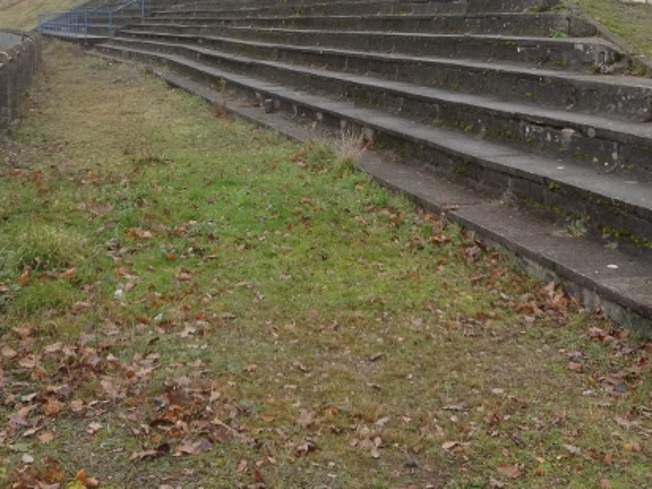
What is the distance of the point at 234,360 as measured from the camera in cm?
498

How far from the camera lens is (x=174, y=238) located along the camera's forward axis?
7.27 meters

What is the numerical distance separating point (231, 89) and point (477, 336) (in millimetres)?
11555

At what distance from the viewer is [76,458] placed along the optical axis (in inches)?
156

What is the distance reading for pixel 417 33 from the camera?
12.8 meters

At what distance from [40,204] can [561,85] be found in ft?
15.6

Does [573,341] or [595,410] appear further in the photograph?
[573,341]

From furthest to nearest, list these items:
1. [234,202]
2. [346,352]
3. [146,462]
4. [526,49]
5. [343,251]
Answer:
[526,49]
[234,202]
[343,251]
[346,352]
[146,462]

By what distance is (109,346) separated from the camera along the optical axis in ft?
17.0

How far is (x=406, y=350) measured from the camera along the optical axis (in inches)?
203

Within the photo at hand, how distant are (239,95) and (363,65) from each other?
323 cm

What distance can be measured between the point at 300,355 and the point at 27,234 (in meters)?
2.81

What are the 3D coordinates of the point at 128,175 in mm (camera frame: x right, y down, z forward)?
(-2010, -699, 9521)

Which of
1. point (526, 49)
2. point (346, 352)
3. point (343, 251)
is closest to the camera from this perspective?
point (346, 352)

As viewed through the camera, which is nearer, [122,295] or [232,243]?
[122,295]

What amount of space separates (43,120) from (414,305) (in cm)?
1030

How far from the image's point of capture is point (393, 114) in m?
10.8

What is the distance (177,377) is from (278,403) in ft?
1.91

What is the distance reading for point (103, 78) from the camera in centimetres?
2195

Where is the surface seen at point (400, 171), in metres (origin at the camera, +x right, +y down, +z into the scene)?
(0.70, -0.70, 9.06)

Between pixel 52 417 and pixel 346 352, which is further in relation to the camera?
pixel 346 352

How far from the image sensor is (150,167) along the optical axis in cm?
988

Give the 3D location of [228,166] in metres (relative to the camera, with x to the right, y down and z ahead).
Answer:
(-1.03, -0.82, 9.83)
